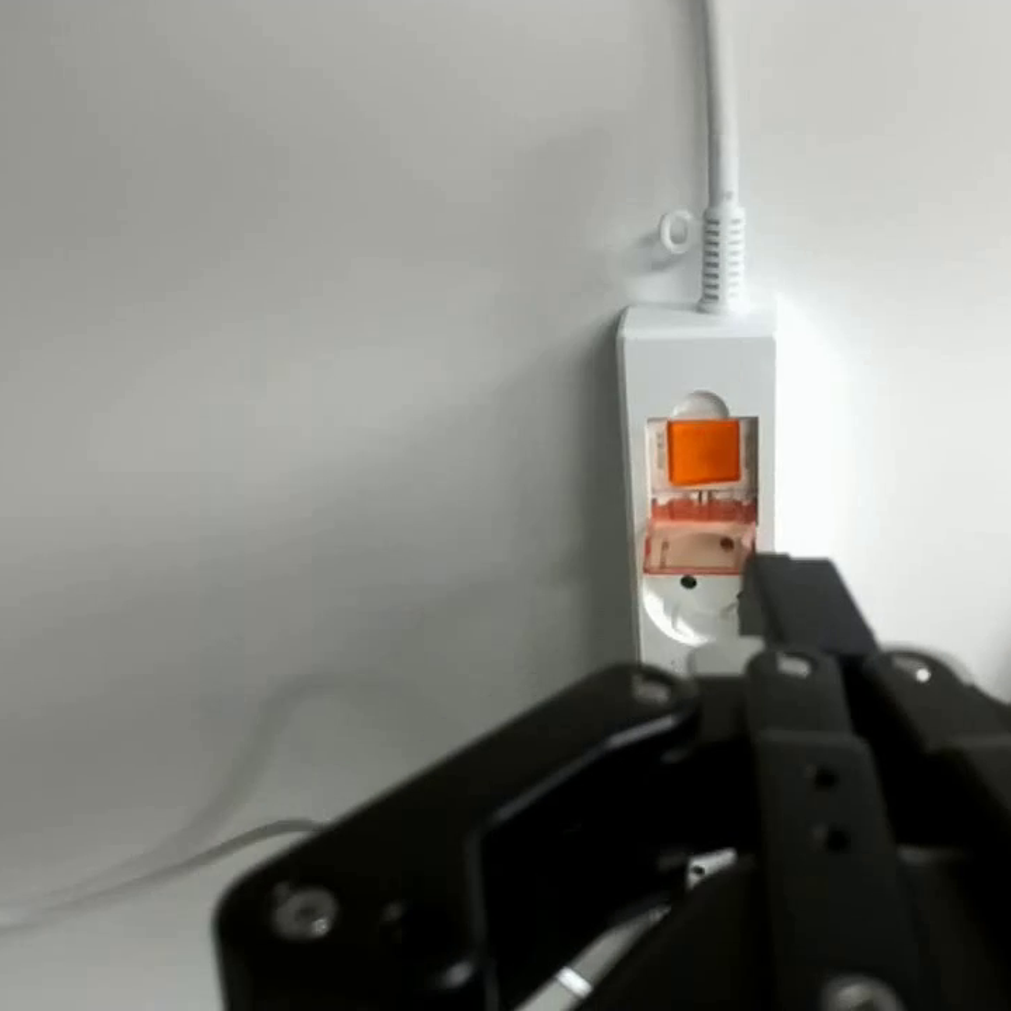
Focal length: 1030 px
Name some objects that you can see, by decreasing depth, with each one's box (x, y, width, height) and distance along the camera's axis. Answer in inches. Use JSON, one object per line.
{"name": "white power strip", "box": [618, 305, 159, 366], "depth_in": 11.9}
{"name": "white cable", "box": [699, 0, 48, 313], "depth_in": 11.7}

